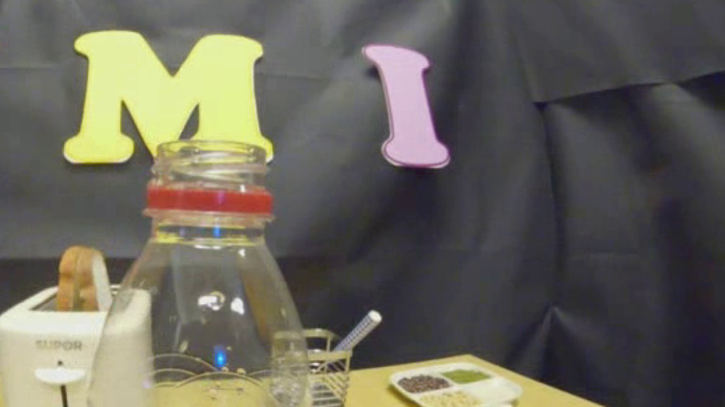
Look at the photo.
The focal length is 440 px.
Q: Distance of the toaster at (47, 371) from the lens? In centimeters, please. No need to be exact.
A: Approx. 21 centimeters.
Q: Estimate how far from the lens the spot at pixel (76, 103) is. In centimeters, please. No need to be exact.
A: Approx. 58 centimeters.
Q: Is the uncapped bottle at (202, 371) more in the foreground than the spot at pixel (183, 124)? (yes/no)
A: Yes.
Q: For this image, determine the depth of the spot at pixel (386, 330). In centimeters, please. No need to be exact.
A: Approx. 77 centimeters.
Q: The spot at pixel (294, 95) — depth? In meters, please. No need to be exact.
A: Approx. 0.77 meters.
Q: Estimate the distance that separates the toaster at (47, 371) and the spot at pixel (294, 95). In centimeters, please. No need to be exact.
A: Approx. 67 centimeters.
